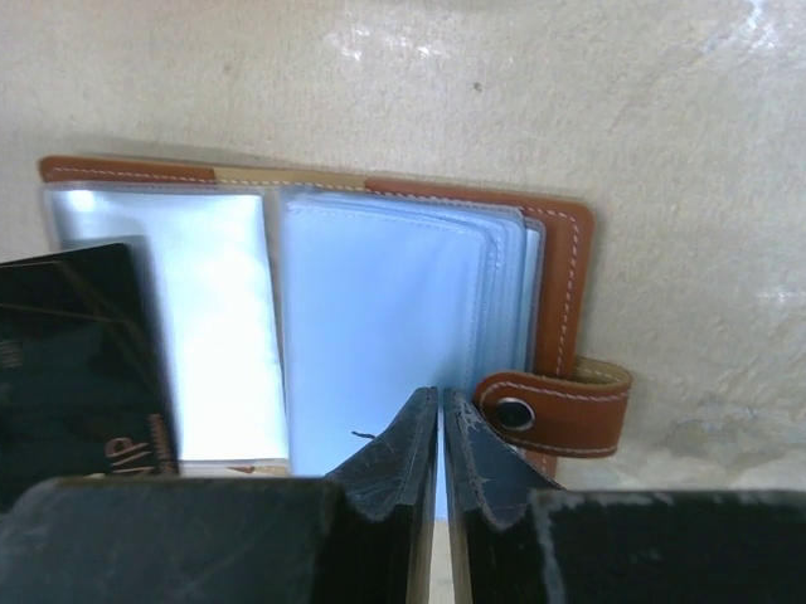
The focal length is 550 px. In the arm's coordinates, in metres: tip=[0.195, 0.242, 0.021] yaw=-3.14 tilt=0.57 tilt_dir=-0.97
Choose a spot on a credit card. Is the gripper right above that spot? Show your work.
Credit card: pixel (28, 334)
Where the gripper would land: (454, 385)
Error right in the picture ≈ -0.100 m
Error up in the picture ≈ 0.021 m
Picture right, in the arm's axes = (cos(yaw), sin(yaw)) = (cos(-3.14), sin(-3.14)) = (-1.000, -0.002)
Picture up, in the arm's axes = (-sin(yaw), cos(yaw)) = (0.002, -1.000)
Move = error right × picture right + error up × picture up = -0.100 × (-1.000, -0.002) + 0.021 × (0.002, -1.000) = (0.100, -0.021) m
New position = tip + move = (0.195, 0.242) + (0.100, -0.021) = (0.295, 0.221) m
Distance to move = √(0.100² + (-0.021)²) = 0.102 m
Lined up (within 0.02 m)? 0.102 ≥ 0.02, so no
